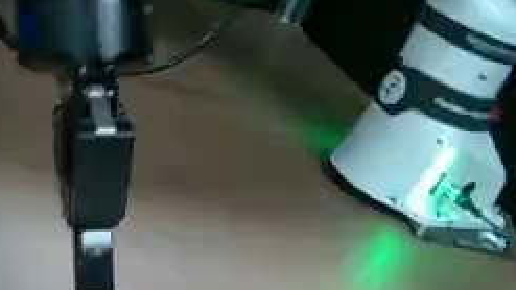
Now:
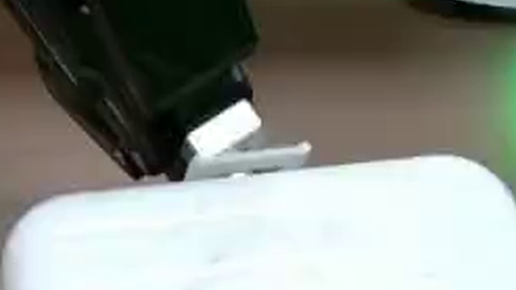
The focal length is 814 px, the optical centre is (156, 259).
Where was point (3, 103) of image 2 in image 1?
[37, 199]
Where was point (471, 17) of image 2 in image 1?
[356, 196]
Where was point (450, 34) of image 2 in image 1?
[333, 209]
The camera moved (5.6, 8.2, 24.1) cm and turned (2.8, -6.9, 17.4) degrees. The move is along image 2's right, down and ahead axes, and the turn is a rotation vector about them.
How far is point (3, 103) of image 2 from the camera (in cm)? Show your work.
In image 1: (37, 199)
Lens distortion: small
Corrected for the turn = (37, 199) rotated by (-2.8, 6.9, -17.4) degrees = (128, 262)
Shift in y = 262 - 103 = 159 px
Pixels from centre = 262 - 259 = 3 px
Depth = (focal length * move down - pixels from centre * move ahead) / shift = (814 * 8.2 - 3 * 24.1) / 159 = (6674.8 - 72.3) / 159 = 6602.5 / 159 = 41.5 cm
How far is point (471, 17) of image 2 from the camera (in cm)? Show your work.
In image 1: (356, 196)
Lens distortion: small
Corrected for the turn = (356, 196) rotated by (-2.8, 6.9, -17.4) degrees = (438, 160)
Shift in y = 160 - 17 = 143 px
Pixels from centre = 160 - 259 = -99 px
Depth = (focal length * move down - pixels from centre * move ahead) / shift = (814 * 8.2 - (-99) * 24.1) / 143 = (6674.8 - (-2385.9)) / 143 = 9060.7 / 143 = 63.4 cm
